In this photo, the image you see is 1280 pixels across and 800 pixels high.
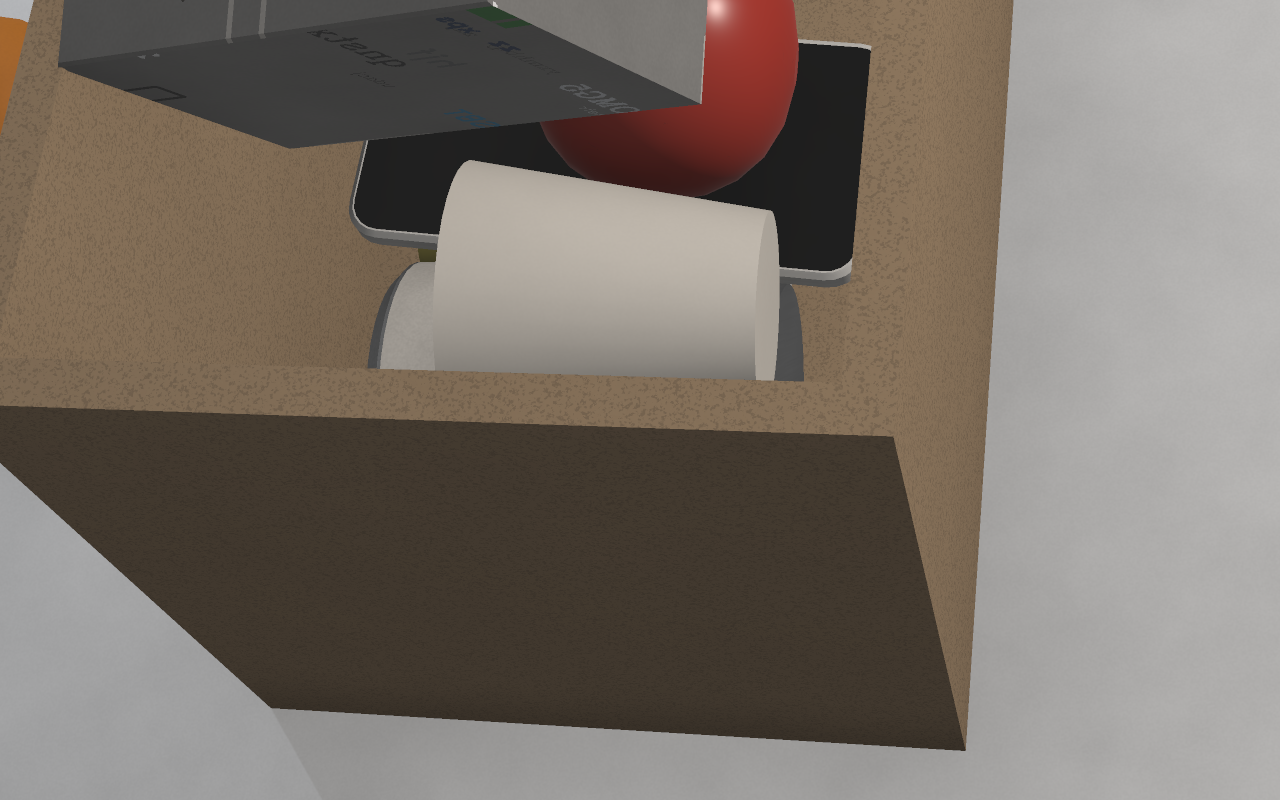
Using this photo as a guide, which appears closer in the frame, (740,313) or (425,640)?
(740,313)

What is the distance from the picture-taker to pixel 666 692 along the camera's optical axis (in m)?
0.643

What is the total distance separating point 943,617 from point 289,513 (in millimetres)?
158

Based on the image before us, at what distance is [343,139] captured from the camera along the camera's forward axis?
58.7 centimetres

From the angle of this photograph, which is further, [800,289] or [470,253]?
[800,289]

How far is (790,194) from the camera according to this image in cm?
65.3

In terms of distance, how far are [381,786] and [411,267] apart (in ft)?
0.482

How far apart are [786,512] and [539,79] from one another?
0.350 feet

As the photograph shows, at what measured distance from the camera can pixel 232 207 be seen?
0.635 meters

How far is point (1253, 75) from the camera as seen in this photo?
729 mm

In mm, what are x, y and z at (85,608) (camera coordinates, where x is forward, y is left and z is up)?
(729, 166, -62)

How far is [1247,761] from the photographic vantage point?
64.7 centimetres

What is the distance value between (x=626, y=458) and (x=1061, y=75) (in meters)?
0.303

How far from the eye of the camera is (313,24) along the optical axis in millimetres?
495

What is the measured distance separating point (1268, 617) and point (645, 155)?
8.45 inches

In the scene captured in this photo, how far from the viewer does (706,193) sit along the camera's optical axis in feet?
2.067

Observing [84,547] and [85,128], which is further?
[84,547]

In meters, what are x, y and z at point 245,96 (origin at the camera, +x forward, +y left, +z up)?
(0.552, 0.089, 0.069)

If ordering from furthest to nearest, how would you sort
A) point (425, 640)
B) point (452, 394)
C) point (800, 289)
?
point (800, 289), point (425, 640), point (452, 394)

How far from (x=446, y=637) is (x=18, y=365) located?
154 mm

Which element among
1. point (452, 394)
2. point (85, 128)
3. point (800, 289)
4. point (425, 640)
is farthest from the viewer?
point (800, 289)

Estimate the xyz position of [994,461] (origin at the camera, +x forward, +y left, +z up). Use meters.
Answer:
(0.694, -0.101, -0.018)

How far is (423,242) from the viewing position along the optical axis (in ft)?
2.200
